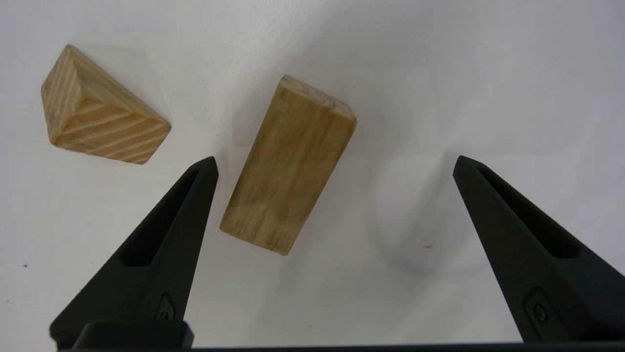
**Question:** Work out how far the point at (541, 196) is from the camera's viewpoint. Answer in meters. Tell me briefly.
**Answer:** Maybe 0.149 m.

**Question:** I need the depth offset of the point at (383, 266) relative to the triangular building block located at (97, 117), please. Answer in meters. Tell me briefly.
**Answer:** Just about 0.053 m.

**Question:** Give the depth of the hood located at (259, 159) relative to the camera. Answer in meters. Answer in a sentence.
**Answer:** I can't find the hood in this picture.

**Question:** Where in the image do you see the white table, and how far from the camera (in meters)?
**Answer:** (489, 73), 0.126 m

